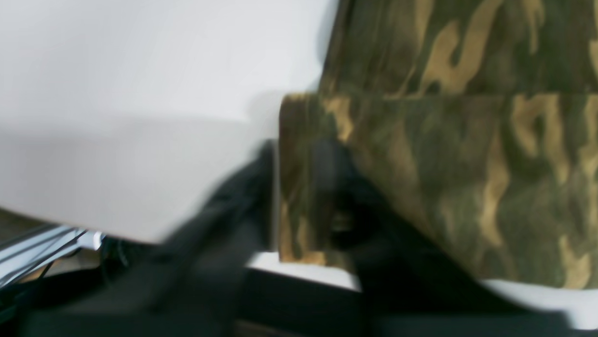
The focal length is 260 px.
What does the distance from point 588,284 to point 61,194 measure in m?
0.285

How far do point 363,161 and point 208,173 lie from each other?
0.082 m

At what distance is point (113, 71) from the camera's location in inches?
5.42

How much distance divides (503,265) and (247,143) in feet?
0.448

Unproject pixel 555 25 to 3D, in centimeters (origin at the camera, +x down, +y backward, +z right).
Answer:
(-6.8, -12.0, 12.1)

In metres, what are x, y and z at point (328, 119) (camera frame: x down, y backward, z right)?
(-0.023, -0.124, 0.014)

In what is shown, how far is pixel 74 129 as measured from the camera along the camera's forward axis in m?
0.144

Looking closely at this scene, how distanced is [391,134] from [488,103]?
49 millimetres

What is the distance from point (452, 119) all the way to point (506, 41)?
0.044 m

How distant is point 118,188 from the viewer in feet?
0.481

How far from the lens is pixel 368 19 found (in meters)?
0.125

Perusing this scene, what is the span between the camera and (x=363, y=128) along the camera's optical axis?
0.414ft

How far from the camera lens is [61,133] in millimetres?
145

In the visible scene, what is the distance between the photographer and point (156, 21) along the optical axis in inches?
5.23

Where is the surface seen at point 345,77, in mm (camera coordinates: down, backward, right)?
(-44, -129, 23)

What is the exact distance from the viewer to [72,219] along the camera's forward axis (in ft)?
0.498

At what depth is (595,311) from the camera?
0.135 meters
